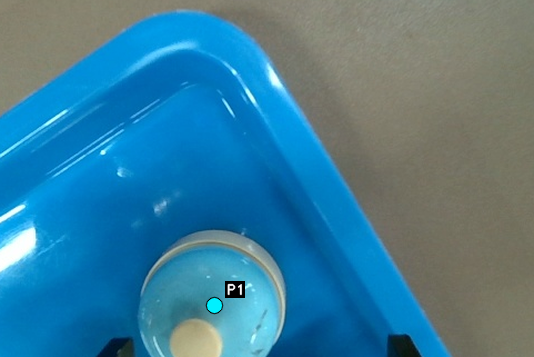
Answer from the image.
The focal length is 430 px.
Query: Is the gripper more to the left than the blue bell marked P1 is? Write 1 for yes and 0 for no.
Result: 0
